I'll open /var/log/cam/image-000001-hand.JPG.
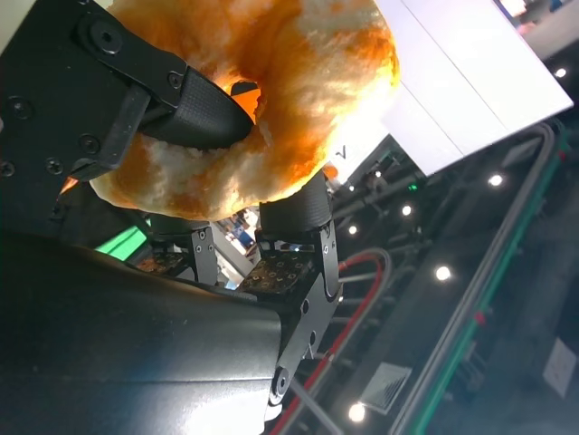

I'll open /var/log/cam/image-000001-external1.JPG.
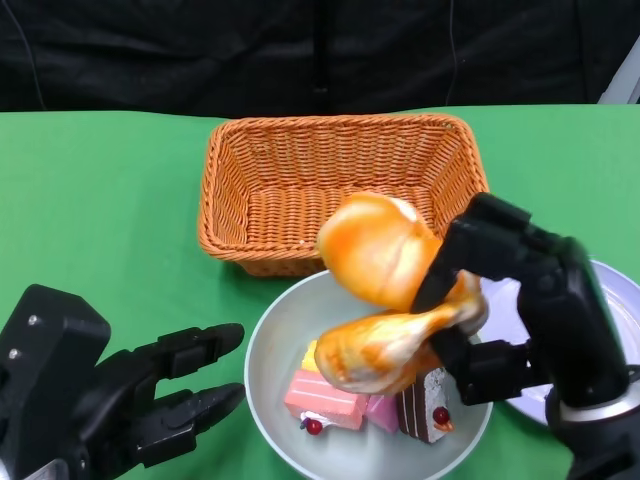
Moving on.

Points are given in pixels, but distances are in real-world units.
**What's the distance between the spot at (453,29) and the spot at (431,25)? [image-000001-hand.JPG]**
0.13 m

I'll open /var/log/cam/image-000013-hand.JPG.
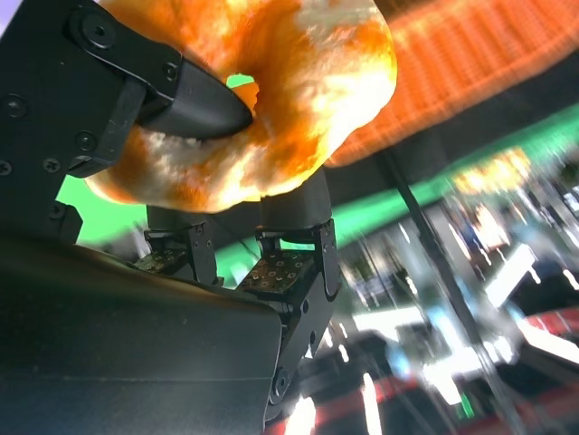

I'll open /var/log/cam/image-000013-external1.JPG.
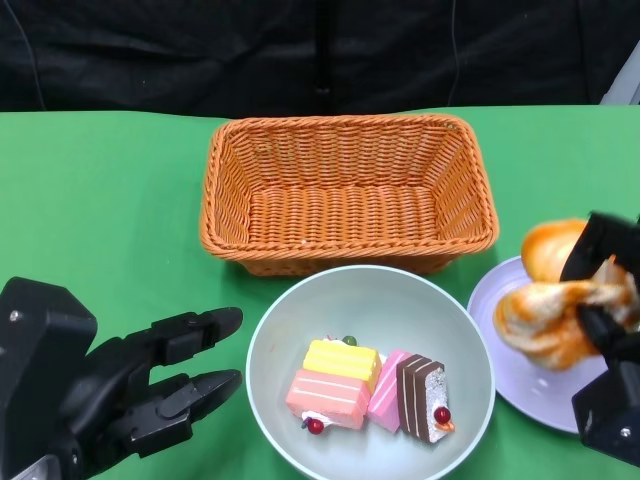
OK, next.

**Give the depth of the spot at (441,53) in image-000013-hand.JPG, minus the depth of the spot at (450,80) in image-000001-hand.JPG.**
-1.91 m

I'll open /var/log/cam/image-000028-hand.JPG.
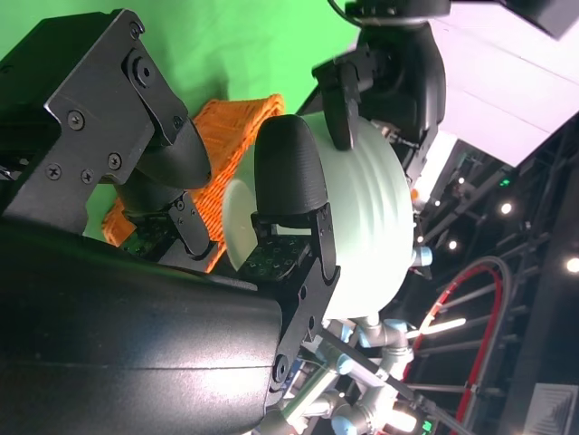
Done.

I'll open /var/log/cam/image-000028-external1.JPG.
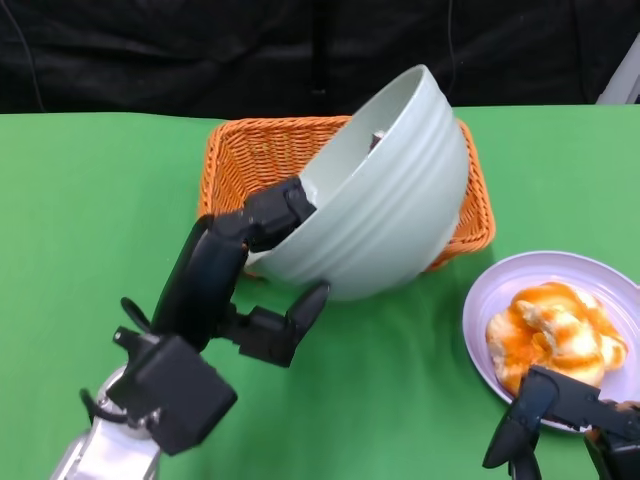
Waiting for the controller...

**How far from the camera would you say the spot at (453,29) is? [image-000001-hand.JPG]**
2.12 m

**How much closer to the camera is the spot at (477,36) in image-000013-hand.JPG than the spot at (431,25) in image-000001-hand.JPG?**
1.78 m

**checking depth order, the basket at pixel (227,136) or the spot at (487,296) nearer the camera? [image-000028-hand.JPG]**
the basket at pixel (227,136)

